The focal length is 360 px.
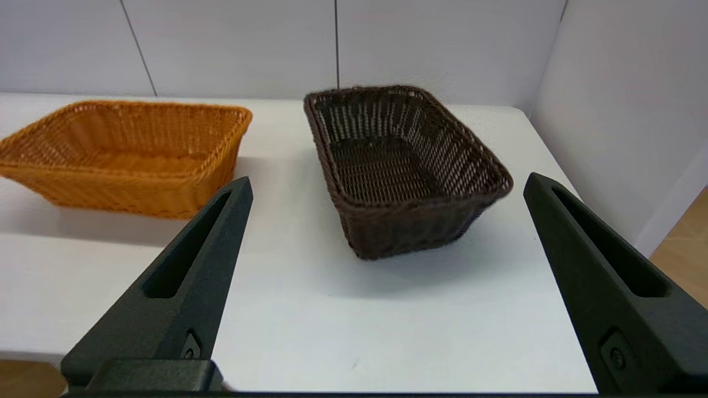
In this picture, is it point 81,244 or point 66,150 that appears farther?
point 66,150

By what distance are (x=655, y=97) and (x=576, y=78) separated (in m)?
0.179

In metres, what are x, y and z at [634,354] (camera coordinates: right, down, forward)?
(0.058, 0.031, 0.073)

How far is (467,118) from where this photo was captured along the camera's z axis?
0.663 m

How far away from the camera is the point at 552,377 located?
28.8 centimetres

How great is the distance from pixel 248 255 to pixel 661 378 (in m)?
0.374

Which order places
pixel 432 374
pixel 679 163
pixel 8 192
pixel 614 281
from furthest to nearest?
pixel 8 192 > pixel 679 163 > pixel 432 374 > pixel 614 281

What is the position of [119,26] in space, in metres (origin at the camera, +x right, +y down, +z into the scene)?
(-0.438, -0.328, 0.662)

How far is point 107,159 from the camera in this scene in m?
0.540

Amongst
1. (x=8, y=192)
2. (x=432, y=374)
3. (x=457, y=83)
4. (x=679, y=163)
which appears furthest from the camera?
(x=457, y=83)

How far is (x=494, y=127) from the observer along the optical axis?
2.079 ft

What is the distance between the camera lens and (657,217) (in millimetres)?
391

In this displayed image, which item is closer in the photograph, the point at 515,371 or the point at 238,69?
the point at 515,371

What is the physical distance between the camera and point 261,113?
68.1cm

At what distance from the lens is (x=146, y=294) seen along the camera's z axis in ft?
0.253

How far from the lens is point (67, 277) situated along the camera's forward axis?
372 millimetres

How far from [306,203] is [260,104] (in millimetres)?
340

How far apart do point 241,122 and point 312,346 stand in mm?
304

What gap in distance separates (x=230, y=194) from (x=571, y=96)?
0.630 m

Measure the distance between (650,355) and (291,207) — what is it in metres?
0.417

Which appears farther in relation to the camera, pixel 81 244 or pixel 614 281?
pixel 81 244

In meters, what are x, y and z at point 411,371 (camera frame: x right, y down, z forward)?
(0.047, 0.140, 0.293)

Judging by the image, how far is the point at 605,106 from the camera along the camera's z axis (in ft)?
1.588
